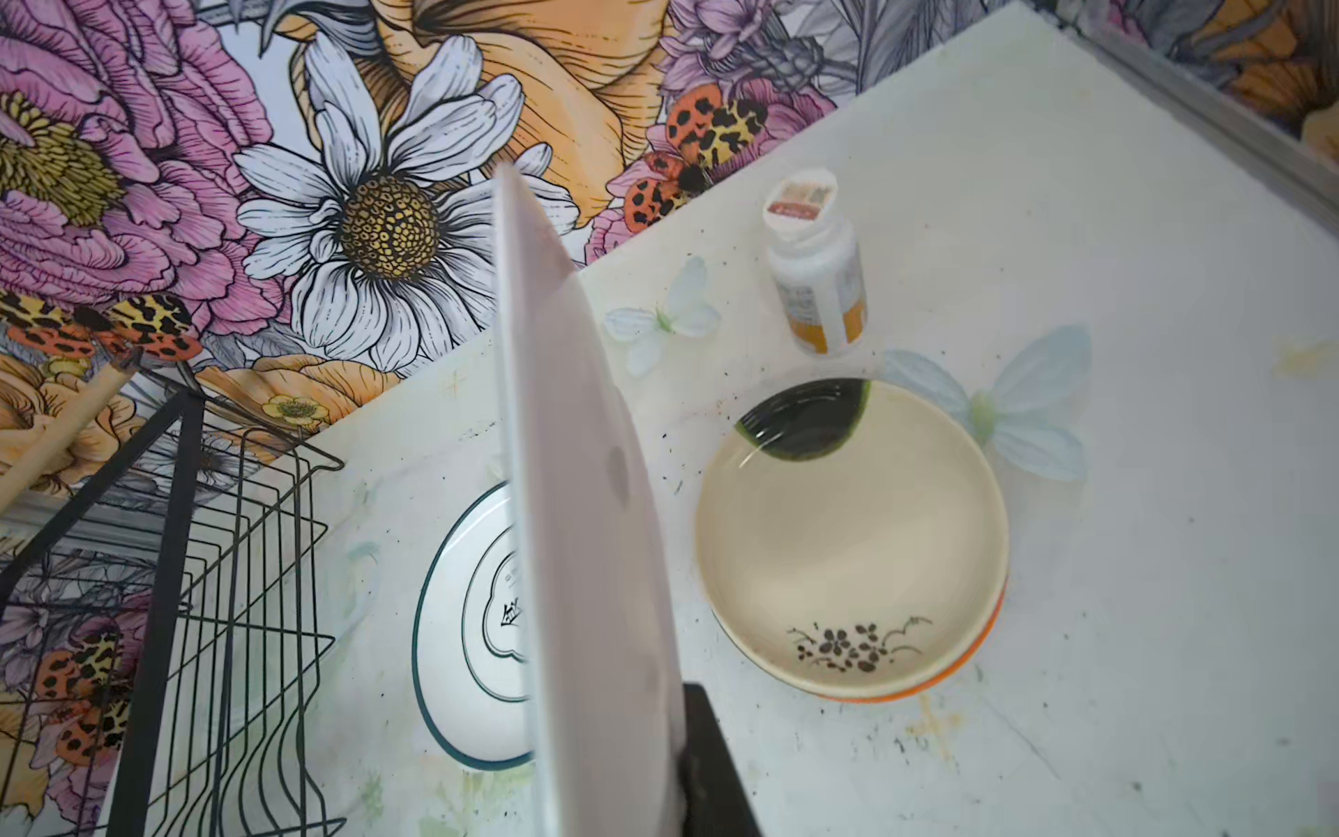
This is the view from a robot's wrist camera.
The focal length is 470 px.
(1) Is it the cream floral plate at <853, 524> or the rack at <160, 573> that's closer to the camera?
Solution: The cream floral plate, I think.
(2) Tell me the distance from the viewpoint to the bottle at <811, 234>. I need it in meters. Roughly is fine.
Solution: Somewhere near 0.24 m.
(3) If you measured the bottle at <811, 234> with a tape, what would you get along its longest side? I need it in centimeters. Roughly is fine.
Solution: Somewhere around 11 cm.
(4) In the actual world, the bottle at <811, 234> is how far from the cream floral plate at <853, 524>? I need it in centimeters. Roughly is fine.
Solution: Approximately 14 cm.
